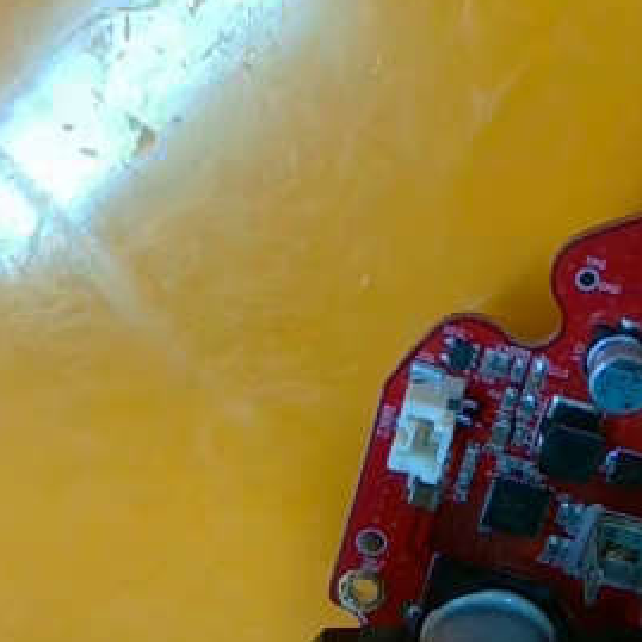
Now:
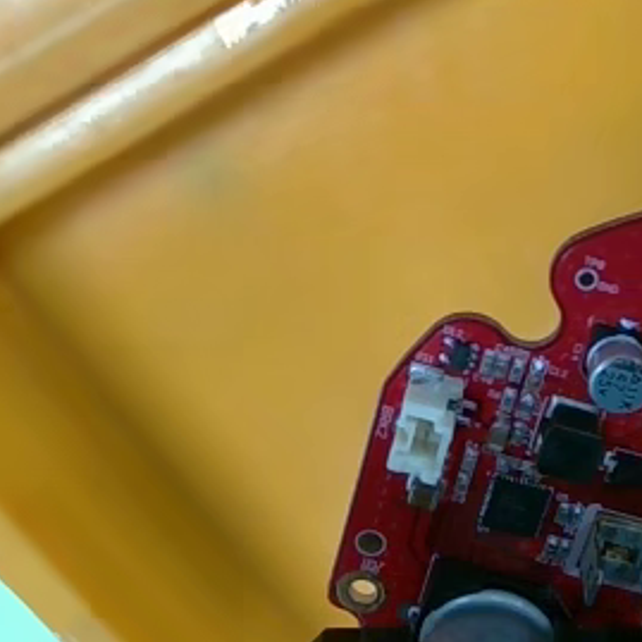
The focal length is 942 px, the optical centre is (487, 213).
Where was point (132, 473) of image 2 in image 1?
out of view
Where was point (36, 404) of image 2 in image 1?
out of view
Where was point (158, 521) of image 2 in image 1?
out of view
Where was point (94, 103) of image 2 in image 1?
out of view
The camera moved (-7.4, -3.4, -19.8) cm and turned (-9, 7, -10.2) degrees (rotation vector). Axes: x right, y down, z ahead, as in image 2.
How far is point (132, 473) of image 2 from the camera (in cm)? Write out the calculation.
Match in image 1: out of view, so can't triangulate
Depth ~ 32.3 cm
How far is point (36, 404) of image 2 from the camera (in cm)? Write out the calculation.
Match in image 1: out of view, so can't triangulate
Depth ~ 30.0 cm
